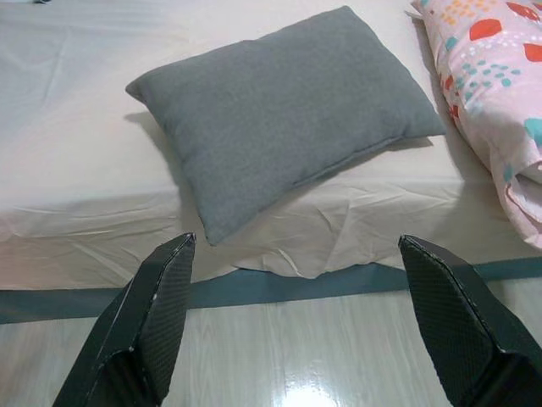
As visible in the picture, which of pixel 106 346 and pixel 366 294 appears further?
pixel 366 294

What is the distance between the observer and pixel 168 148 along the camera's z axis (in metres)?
0.524

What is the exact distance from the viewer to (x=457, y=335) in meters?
0.079

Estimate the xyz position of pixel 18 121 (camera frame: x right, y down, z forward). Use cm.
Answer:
(-42.8, -13.2, 58.5)

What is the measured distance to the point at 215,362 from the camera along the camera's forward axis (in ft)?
2.432

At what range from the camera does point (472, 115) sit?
523 millimetres

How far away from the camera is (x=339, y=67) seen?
0.464m

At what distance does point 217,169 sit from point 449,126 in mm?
434

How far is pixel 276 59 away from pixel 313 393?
2.146 feet

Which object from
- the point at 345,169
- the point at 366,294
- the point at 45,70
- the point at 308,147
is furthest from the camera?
the point at 366,294

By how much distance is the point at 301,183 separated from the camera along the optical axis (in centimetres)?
42.7

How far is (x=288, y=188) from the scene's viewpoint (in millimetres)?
414

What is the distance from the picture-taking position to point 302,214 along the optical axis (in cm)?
51.2

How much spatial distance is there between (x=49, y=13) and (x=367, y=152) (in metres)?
0.817

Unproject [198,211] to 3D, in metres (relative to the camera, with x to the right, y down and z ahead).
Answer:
(-0.080, 0.014, 0.389)

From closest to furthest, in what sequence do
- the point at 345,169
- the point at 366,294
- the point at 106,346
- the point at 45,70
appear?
the point at 106,346 → the point at 345,169 → the point at 45,70 → the point at 366,294

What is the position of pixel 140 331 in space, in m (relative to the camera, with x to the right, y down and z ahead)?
(-0.026, 0.027, 0.069)

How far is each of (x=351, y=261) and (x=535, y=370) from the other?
581mm

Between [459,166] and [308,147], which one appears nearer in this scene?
[308,147]

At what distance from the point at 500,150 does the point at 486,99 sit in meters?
0.090

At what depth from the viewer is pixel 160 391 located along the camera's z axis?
7.7 cm

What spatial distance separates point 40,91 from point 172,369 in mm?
716

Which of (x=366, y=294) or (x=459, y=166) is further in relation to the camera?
(x=366, y=294)
